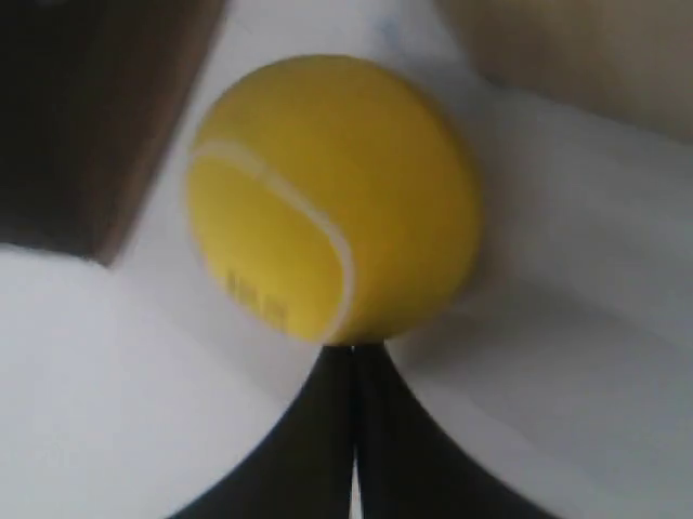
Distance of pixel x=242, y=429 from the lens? 157 mm
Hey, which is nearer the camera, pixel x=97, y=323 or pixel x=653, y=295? pixel x=653, y=295
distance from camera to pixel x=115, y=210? 189 mm
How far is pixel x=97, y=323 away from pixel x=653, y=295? 177 mm
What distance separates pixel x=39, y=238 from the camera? 170 mm
